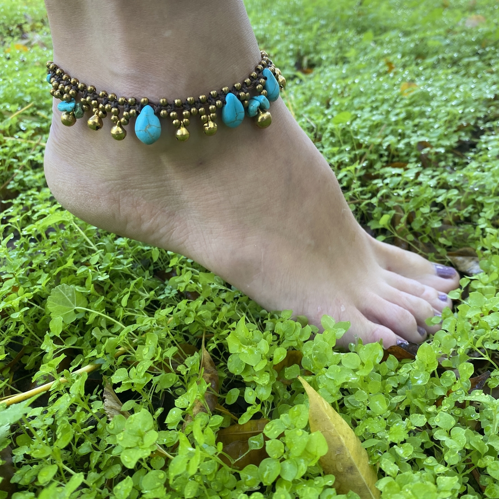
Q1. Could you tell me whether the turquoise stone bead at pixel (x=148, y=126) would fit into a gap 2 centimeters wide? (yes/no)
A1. yes

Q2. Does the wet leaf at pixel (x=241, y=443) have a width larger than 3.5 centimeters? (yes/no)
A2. no

